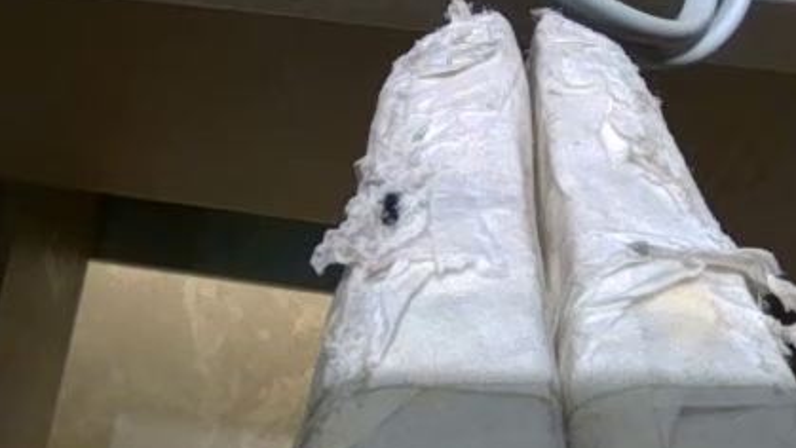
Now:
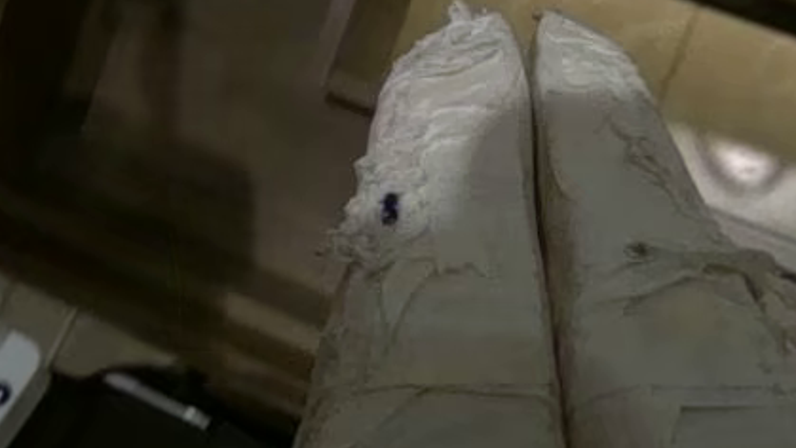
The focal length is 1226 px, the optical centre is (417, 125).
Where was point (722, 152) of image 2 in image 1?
out of view
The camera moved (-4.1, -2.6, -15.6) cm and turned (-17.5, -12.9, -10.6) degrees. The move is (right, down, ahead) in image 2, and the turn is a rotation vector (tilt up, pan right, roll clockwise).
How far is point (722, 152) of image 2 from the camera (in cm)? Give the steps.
Same point in image 1: out of view, so can't triangulate
Depth by eye: about 92.5 cm
